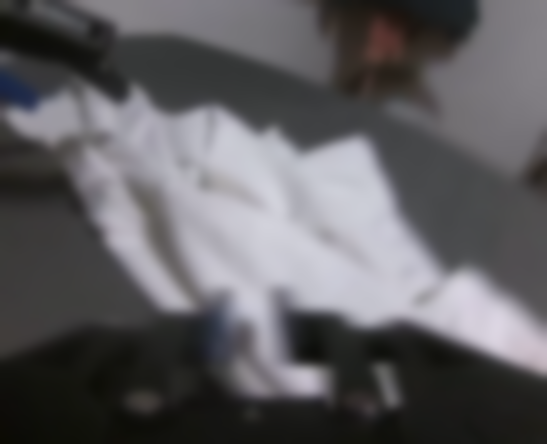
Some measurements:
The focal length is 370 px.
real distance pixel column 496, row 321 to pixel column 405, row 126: 37.8cm
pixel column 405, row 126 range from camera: 53.8cm
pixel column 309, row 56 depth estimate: 134.8cm
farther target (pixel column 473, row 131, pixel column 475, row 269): Pixel column 473, row 131
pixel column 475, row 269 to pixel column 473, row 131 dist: 138.7cm
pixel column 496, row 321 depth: 23.3cm
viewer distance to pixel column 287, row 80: 59.2cm
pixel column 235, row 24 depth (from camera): 93.6cm
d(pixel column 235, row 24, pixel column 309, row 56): 48.9cm
